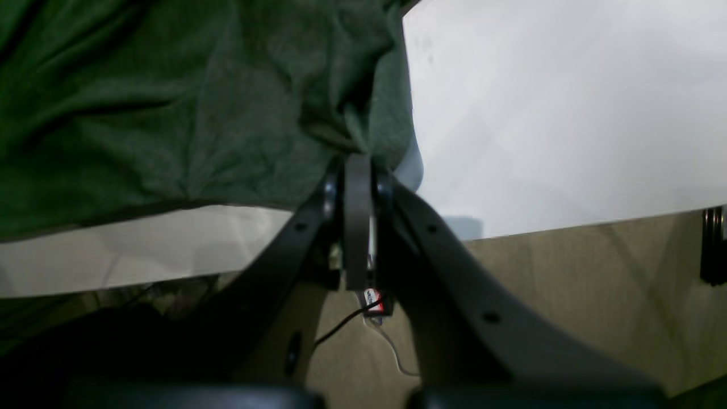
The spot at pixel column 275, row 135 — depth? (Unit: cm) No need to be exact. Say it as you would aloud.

nineteen centimetres

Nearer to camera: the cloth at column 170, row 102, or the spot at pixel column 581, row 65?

the spot at pixel column 581, row 65

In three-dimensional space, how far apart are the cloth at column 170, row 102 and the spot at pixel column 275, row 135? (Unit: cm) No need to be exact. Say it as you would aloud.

seven centimetres

